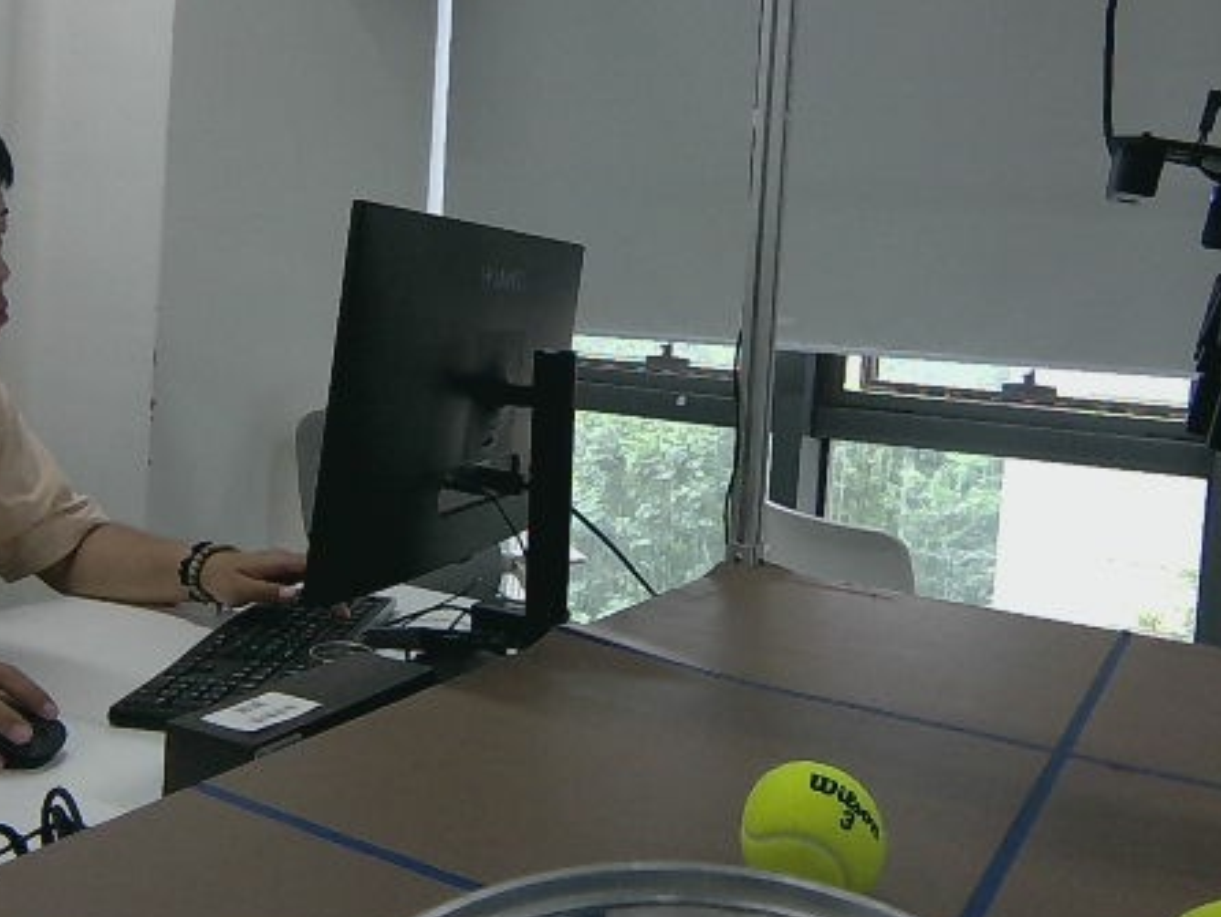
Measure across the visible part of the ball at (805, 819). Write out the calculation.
Real size: about 6.7 cm
Edges: (744, 805), (886, 838)
Apparent size = sqrt((886 - 744)^2 + (838 - 805)^2) = 146 px
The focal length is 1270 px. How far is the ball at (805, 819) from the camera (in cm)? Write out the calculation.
Depth = focal length * real size / apparent size = 1270 * 6.7 / 146 = 58.3 cm
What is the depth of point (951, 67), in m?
2.506
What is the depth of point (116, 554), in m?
1.397
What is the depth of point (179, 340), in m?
2.283
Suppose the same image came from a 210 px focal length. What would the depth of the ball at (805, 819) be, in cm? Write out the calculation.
Depth = focal length * real size / apparent size = 210 * 6.7 / 146 = 9.6 cm
